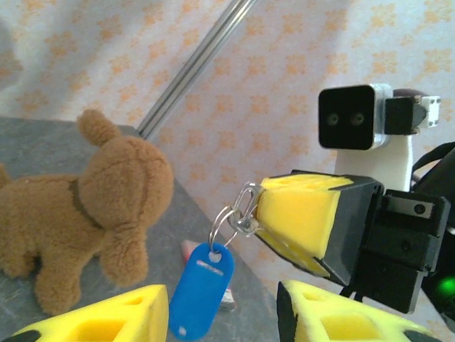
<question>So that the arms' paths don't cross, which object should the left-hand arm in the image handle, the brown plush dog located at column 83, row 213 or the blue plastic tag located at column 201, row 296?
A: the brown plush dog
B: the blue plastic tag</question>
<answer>A: the brown plush dog</answer>
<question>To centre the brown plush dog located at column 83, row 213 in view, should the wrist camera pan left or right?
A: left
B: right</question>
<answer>A: left</answer>
